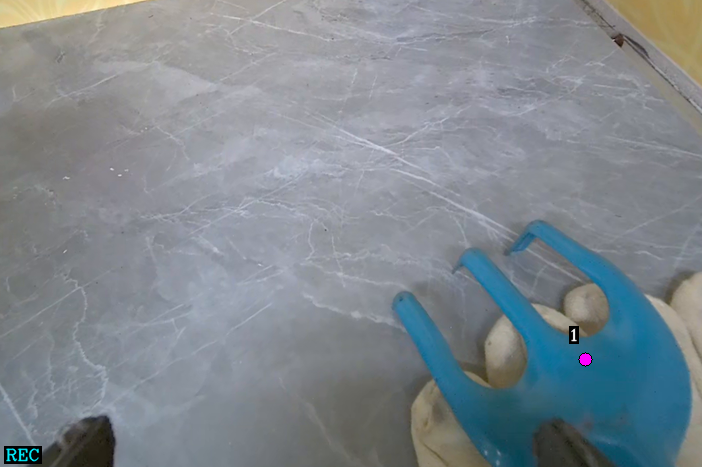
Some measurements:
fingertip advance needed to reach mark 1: 1.6 in
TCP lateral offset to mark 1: right by 3.3 in
